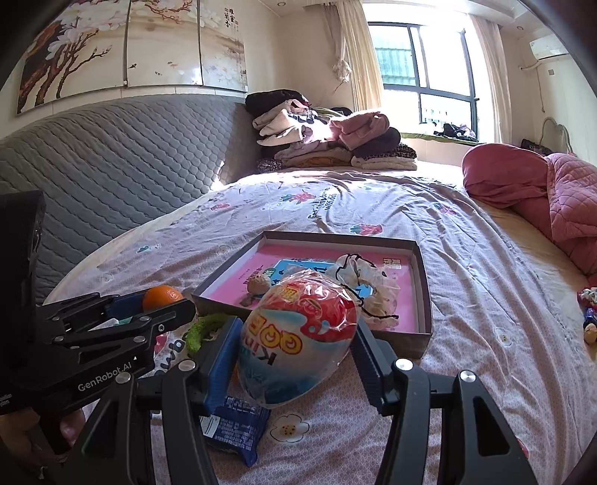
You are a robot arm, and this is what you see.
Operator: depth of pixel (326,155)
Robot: 124.6 cm.
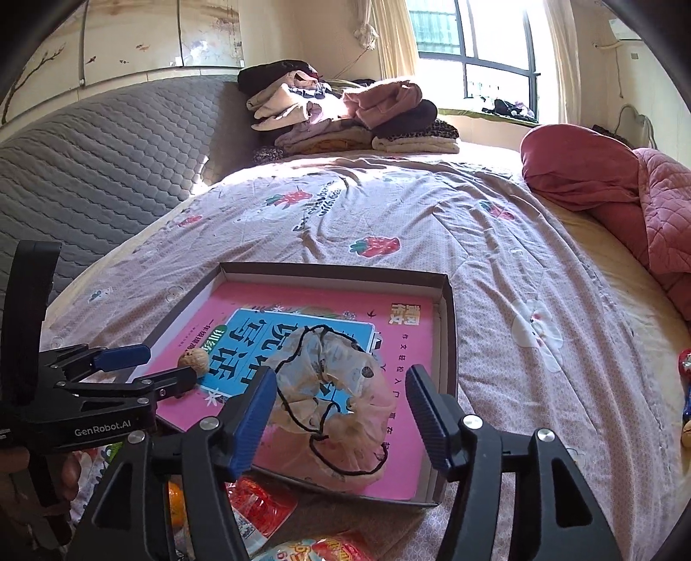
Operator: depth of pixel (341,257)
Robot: 37.0 cm.
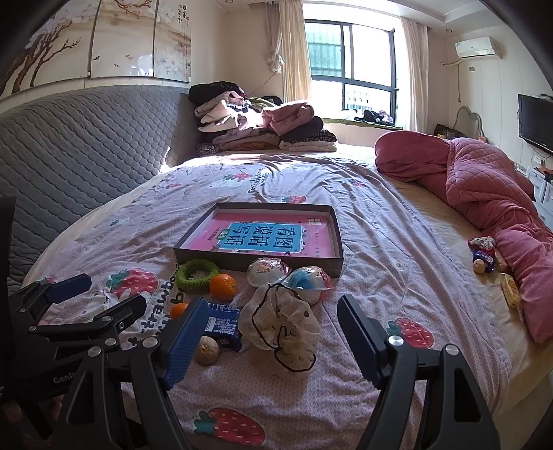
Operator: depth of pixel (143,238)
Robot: 44.1 cm.
